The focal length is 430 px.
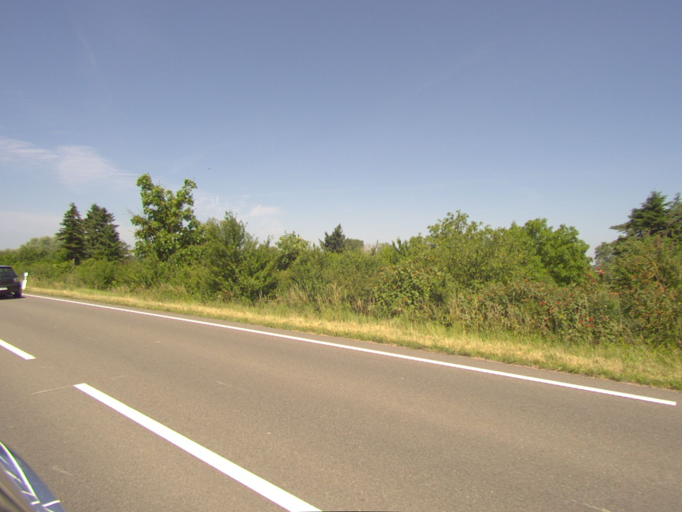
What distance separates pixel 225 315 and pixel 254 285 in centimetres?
282

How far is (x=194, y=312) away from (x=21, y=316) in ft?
15.8

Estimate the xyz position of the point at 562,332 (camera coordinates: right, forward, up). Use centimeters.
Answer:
(451, 854, -152)

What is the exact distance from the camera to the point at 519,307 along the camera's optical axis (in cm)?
909

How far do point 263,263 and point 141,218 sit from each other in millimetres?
10944

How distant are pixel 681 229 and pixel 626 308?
3497 cm

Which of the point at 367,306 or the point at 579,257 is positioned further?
the point at 579,257

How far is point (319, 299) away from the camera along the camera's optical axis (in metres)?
12.1

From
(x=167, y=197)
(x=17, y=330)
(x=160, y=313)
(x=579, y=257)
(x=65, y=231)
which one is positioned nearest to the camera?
(x=17, y=330)

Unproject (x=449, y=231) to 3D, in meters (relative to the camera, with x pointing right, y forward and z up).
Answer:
(9.88, 38.45, 2.12)

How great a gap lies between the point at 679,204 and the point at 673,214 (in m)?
2.61

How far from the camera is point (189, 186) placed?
2274 centimetres

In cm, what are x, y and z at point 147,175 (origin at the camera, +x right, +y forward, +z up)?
(-1015, 2267, 412)

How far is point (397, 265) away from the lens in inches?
444

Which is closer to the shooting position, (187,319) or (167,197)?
(187,319)

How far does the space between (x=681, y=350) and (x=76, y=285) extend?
96.1 feet

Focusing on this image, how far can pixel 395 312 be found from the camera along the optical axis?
10.9 m

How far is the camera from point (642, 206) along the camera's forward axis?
37209 mm

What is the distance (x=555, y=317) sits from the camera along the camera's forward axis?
8331 millimetres

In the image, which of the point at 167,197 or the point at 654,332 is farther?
the point at 167,197

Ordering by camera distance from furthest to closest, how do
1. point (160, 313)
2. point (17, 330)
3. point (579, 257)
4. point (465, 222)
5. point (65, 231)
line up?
point (65, 231) > point (579, 257) > point (465, 222) > point (160, 313) > point (17, 330)

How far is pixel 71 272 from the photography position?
31.5m

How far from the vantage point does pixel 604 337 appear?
26.7 feet
